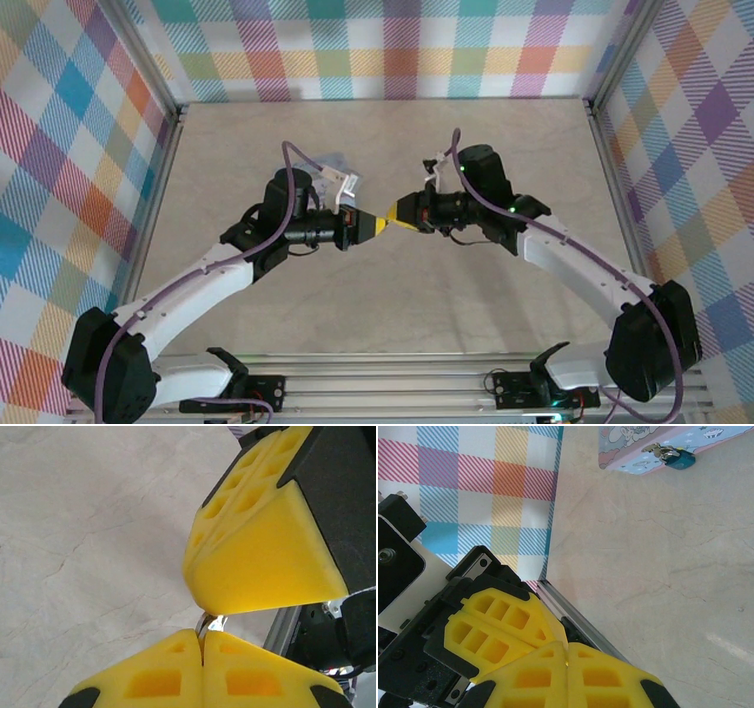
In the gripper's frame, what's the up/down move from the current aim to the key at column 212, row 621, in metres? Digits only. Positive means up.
+0.006
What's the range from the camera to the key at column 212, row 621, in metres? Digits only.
0.095
